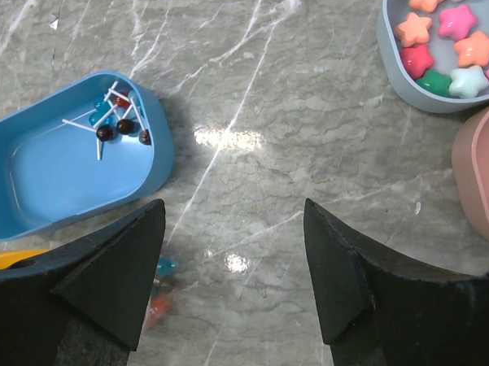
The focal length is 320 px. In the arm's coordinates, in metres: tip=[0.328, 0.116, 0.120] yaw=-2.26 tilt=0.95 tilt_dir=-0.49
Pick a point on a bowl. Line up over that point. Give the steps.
Bowl: pixel (471, 148)
Going straight down, the gripper lands at: (274, 199)
Gap right in the picture: about 0.123 m
Gap up in the picture: about 0.033 m
Picture right, in the arm's axes = (cos(yaw), sin(yaw)) = (cos(-2.26), sin(-2.26)) = (-0.636, -0.772)
Picture up, in the arm's axes = (-sin(yaw), cos(yaw)) = (0.772, -0.636)
Move = gap right * picture right + gap up * picture up = 0.123 * (-0.636, -0.772) + 0.033 * (0.772, -0.636) = (-0.053, -0.116) m
Target = tip + move = (0.328, 0.116) + (-0.053, -0.116) = (0.275, 0.000) m
Length of the move = sqrt((-0.053)^2 + (-0.116)^2) = 0.128 m
Lined up already (within 0.02 m)? 0.128 >= 0.02, so no
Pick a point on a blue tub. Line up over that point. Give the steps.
Blue tub: pixel (43, 180)
Going straight down, the gripper lands at: (274, 199)
Gap right in the picture: about -0.222 m
Gap up in the picture: about 0.014 m
Picture right, in the arm's axes = (cos(yaw), sin(yaw)) = (cos(-2.26), sin(-2.26)) = (-0.636, -0.772)
Picture up, in the arm's axes = (-sin(yaw), cos(yaw)) = (0.772, -0.636)
Move = gap right * picture right + gap up * picture up = -0.222 * (-0.636, -0.772) + 0.014 * (0.772, -0.636) = (0.152, 0.162) m
Target = tip + move = (0.328, 0.116) + (0.152, 0.162) = (0.480, 0.278) m
Length of the move = sqrt(0.152^2 + 0.162^2) = 0.222 m
Lined up already (within 0.02 m)? 0.222 >= 0.02, so no
